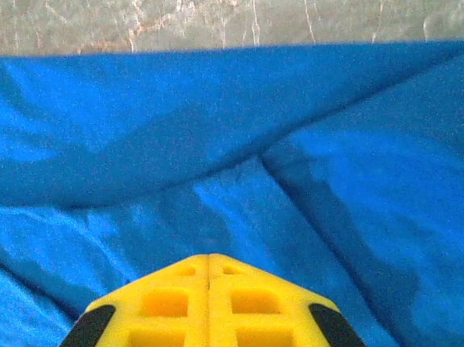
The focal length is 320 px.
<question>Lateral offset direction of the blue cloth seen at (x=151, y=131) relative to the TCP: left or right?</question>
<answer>Left.</answer>
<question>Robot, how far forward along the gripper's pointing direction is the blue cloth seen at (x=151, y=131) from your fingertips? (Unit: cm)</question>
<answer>8.3 cm.</answer>
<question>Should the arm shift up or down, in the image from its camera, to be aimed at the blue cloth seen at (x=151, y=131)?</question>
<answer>Up.</answer>
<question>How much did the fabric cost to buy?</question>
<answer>I can't tell its price from the photo.</answer>
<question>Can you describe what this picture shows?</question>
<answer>A yellow gripper reaches in over rumpled blue fabric lying on a greyish, marbled-looking surface.</answer>
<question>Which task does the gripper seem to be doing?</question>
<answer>Handling or folding fabric</answer>
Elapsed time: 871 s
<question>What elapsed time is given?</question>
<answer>871 s</answer>
